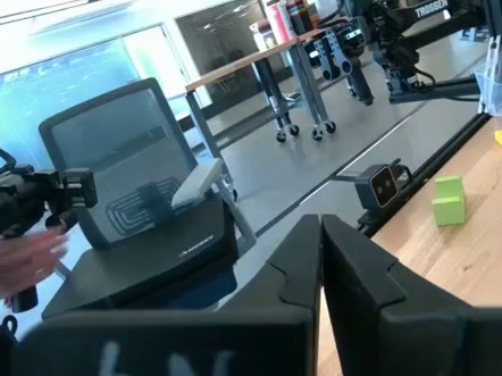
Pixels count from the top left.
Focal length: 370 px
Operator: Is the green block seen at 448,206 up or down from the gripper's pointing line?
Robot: down
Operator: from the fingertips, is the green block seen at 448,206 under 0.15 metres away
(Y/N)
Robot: N
